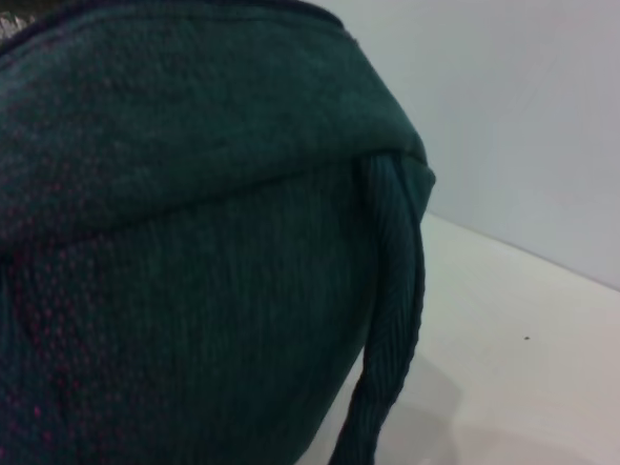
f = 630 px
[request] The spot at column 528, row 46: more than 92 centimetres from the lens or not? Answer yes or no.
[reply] no
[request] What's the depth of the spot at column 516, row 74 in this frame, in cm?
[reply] about 40.6 centimetres
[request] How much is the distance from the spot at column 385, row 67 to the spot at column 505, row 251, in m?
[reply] about 0.167 metres
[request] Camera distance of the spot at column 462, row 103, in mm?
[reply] about 447 millimetres
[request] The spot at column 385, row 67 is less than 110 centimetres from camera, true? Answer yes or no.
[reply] yes
